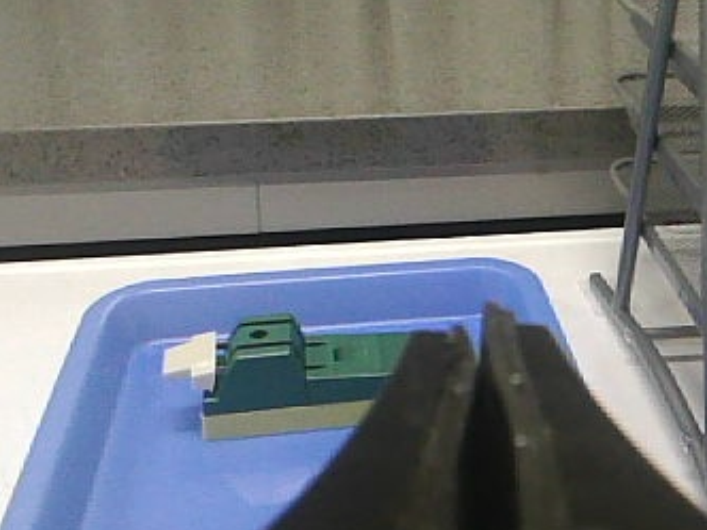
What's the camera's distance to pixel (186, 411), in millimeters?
Depth: 577 mm.
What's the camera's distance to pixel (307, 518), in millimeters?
Depth: 82 mm.
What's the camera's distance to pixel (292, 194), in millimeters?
Depth: 738 mm.
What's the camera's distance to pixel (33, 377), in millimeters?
Depth: 620 mm.
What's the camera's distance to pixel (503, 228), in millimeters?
Depth: 758 mm.
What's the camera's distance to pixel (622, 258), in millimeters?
Depth: 615 mm.
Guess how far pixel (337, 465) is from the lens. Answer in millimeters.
It's about 91 mm away.
